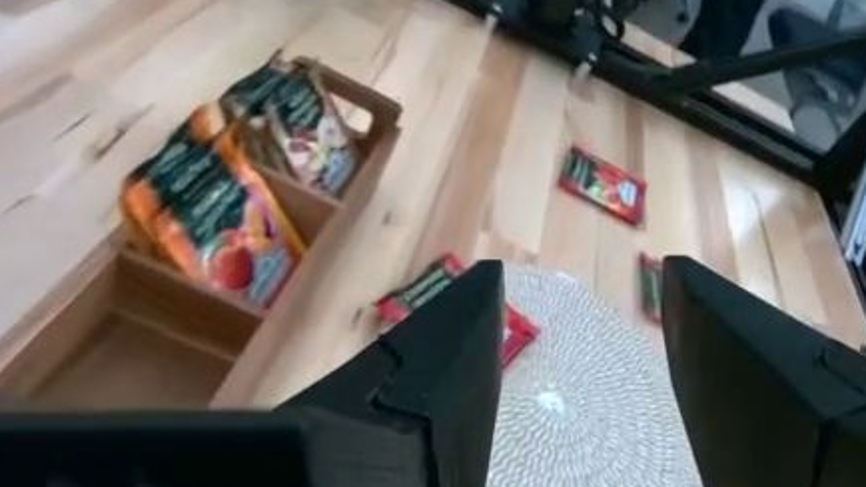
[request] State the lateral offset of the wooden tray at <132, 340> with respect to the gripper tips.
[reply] Looks like 18.2 cm left.
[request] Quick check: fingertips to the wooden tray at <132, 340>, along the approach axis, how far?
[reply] Approximately 13.9 cm.
